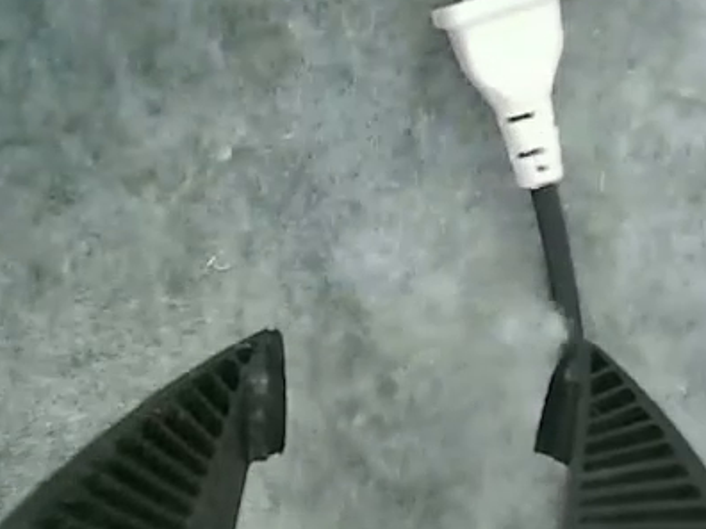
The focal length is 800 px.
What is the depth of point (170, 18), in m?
0.15
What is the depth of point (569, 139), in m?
0.17
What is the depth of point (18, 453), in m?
0.17
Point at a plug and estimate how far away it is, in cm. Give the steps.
Pixel: (507, 38)
Edges: (451, 41), (561, 44)
Size in the image = sqrt((561 - 451)^2 + (44 - 41)^2) = 110 px
Real size ≈ 2.0 cm
Depth = focal length * real size / size in the image = 800 * 2.0 / 110 = 14.5 cm
